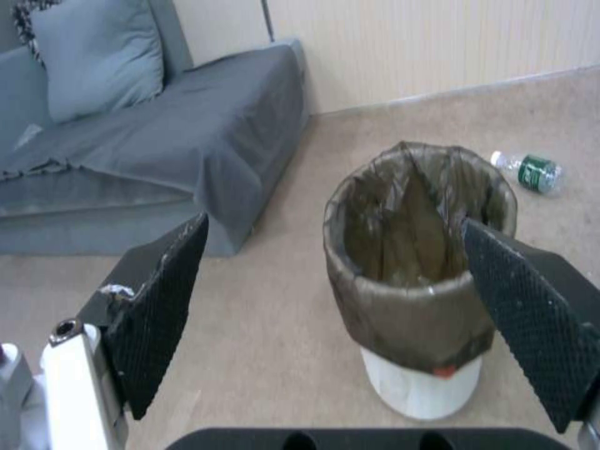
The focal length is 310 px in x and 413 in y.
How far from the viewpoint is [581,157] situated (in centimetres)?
78.1

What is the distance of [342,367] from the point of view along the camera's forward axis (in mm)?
600

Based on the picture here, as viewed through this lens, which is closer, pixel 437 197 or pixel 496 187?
pixel 496 187

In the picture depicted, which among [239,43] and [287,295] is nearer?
[287,295]

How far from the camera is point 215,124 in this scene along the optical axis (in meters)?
0.82

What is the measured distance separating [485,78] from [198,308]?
1.22 metres

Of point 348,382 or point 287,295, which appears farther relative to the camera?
point 287,295

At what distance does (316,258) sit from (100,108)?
1.14m

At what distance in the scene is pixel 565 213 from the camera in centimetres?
67.7

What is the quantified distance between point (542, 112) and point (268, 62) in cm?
90.5

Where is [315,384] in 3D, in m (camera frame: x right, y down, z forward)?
(0.028, 0.224, 0.594)

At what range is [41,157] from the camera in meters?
1.10

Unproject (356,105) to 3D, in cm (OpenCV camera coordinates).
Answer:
(25.2, -42.4, 140.7)

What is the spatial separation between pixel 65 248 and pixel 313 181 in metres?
1.04

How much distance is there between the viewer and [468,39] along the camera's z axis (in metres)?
1.16

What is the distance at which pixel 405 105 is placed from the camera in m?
1.27

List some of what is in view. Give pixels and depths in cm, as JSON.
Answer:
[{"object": "green label", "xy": [531, 171], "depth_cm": 74.2}]

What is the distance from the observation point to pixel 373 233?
559 millimetres
